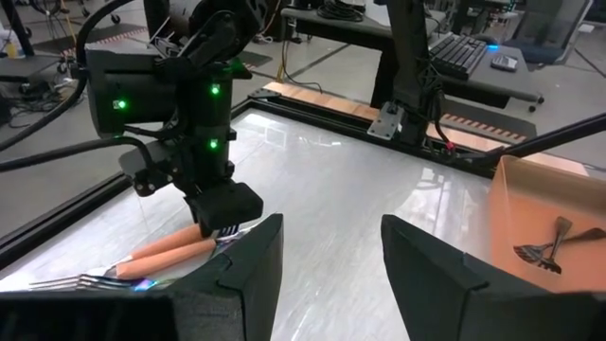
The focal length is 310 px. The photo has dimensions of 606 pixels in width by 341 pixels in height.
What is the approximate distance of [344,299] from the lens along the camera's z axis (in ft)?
1.137

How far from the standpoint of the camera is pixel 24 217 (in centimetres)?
147.9

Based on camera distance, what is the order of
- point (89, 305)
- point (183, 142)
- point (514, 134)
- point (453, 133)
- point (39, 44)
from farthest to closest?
1. point (39, 44)
2. point (514, 134)
3. point (453, 133)
4. point (183, 142)
5. point (89, 305)

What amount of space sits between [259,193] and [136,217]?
173 millimetres

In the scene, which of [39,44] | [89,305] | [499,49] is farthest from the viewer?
[39,44]

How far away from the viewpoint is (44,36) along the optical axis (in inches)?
125.05

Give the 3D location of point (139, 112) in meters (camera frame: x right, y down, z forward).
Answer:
(-0.147, -0.054, 0.269)

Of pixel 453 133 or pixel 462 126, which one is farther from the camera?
pixel 462 126

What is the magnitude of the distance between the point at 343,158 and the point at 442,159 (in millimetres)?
193

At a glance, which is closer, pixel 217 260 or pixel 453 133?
pixel 217 260

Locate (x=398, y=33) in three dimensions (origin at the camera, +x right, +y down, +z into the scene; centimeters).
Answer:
(14.9, -22.5, 49.2)

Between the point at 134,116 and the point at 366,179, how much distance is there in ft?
1.231

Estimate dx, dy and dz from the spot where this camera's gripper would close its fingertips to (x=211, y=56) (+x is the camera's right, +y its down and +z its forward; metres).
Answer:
(-0.093, -0.122, 0.160)

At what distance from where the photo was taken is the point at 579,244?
1.471 ft

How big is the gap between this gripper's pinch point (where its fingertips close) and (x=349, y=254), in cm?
30.7

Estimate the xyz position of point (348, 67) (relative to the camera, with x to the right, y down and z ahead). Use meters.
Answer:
(0.488, -1.190, 3.454)

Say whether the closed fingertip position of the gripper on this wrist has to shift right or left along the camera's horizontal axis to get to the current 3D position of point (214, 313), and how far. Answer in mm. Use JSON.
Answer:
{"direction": "left", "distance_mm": 23}

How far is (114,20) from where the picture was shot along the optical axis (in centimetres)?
405.4

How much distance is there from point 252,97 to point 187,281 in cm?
70.5

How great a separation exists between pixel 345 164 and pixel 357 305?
0.913ft

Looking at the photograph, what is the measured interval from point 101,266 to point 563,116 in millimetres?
3845

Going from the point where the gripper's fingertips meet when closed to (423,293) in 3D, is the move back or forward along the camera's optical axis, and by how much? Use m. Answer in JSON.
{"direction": "back", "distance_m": 0.033}

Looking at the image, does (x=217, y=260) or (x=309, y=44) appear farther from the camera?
(x=309, y=44)

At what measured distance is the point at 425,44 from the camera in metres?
0.496

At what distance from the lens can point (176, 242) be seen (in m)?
0.372

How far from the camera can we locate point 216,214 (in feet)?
0.961

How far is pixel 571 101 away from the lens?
327.3cm
